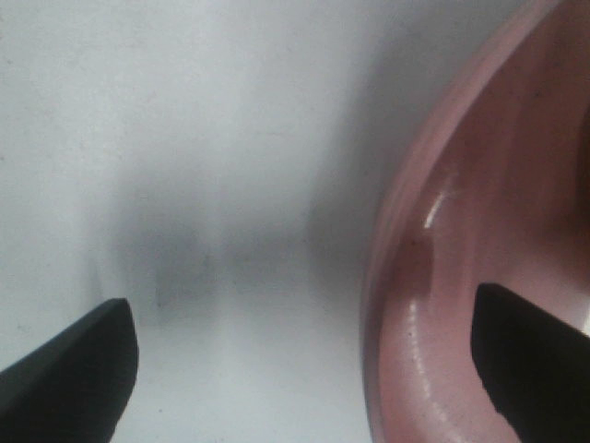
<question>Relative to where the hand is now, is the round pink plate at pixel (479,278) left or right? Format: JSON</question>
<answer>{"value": "right"}</answer>
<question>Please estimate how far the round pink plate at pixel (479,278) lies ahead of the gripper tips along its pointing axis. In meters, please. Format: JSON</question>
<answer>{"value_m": 0.014}</answer>
